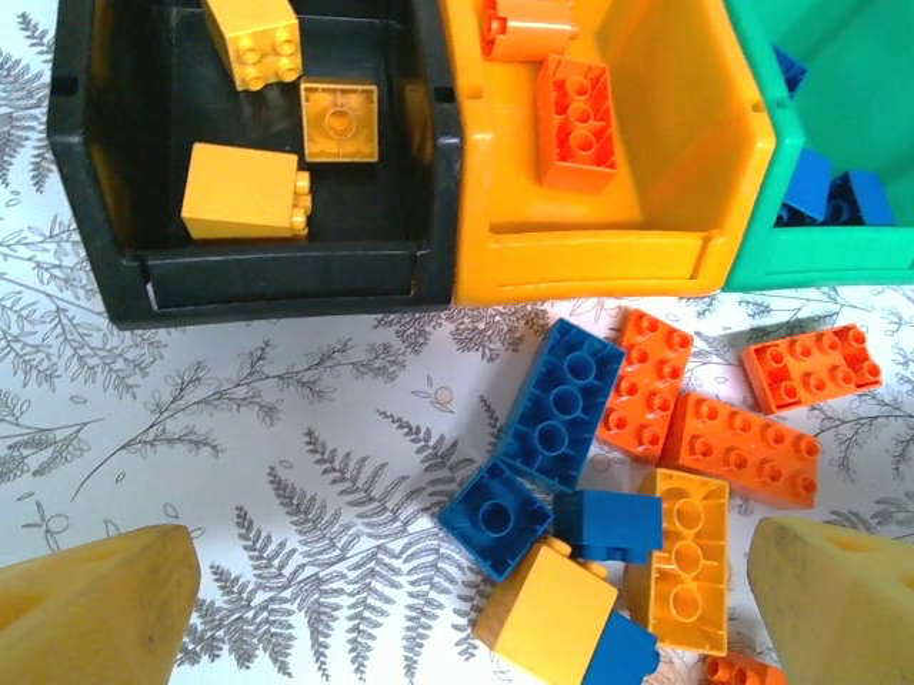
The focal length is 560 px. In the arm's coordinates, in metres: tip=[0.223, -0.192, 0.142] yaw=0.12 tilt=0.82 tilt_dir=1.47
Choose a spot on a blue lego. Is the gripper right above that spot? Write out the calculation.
Blue lego: at (560, 406)
Going straight down, the gripper lands at: (393, 543)
Gap right in the image ≈ 0.064 m
Gap up in the image ≈ 0.053 m
Image right, in the arm's axes = (cos(yaw), sin(yaw)) = (cos(0.12), sin(0.12)) = (0.993, 0.120)
Image up, in the arm's axes = (-sin(yaw), cos(yaw)) = (-0.120, 0.993)
Move = gap right × image right + gap up × image up = 0.064 × (0.993, 0.120) + 0.053 × (-0.120, 0.993) = (0.057, 0.060) m
New position = tip + move = (0.223, -0.192) + (0.057, 0.060) = (0.280, -0.132) m
Distance to move = √(0.057² + 0.060²) = 0.083 m
Lined up (within 0.02 m)? 0.083 ≥ 0.02, so no
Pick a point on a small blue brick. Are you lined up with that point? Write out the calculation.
Small blue brick: at (493, 517)
Going straight down, the gripper lands at: (393, 543)
Gap right in the image ≈ 0.034 m
Gap up in the image ≈ 0.009 m
Image right, in the arm's axes = (cos(yaw), sin(yaw)) = (cos(0.12), sin(0.12)) = (0.993, 0.120)
Image up, in the arm's axes = (-sin(yaw), cos(yaw)) = (-0.120, 0.993)
Move = gap right × image right + gap up × image up = 0.034 × (0.993, 0.120) + 0.009 × (-0.120, 0.993) = (0.033, 0.013) m
New position = tip + move = (0.223, -0.192) + (0.033, 0.013) = (0.256, -0.179) m
Distance to move = √(0.033² + 0.013²) = 0.035 m
Lined up (within 0.02 m)? 0.035 ≥ 0.02, so no
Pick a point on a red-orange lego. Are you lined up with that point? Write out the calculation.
Red-orange lego: at (659, 348)
Going straight down, the gripper lands at: (393, 543)
Gap right in the image ≈ 0.115 m
Gap up in the image ≈ 0.082 m
Image right, in the arm's axes = (cos(yaw), sin(yaw)) = (cos(0.12), sin(0.12)) = (0.993, 0.120)
Image up, in the arm's axes = (-sin(yaw), cos(yaw)) = (-0.120, 0.993)
Move = gap right × image right + gap up × image up = 0.115 × (0.993, 0.120) + 0.082 × (-0.120, 0.993) = (0.104, 0.095) m
New position = tip + move = (0.223, -0.192) + (0.104, 0.095) = (0.327, -0.097) m
Distance to move = √(0.104² + 0.095²) = 0.141 m
Lined up (within 0.02 m)? 0.141 ≥ 0.02, so no
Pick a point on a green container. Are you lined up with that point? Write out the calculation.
Green container: at (851, 106)
Going straight down, the gripper lands at: (393, 543)
Gap right in the image ≈ 0.234 m
Gap up in the image ≈ 0.218 m
Image right, in the arm's axes = (cos(yaw), sin(yaw)) = (cos(0.12), sin(0.12)) = (0.993, 0.120)
Image up, in the arm's axes = (-sin(yaw), cos(yaw)) = (-0.120, 0.993)
Move = gap right × image right + gap up × image up = 0.234 × (0.993, 0.120) + 0.218 × (-0.120, 0.993) = (0.206, 0.245) m
New position = tip + move = (0.223, -0.192) + (0.206, 0.245) = (0.429, 0.053) m
Distance to move = √(0.206² + 0.245²) = 0.320 m
Lined up (within 0.02 m)? 0.320 ≥ 0.02, so no
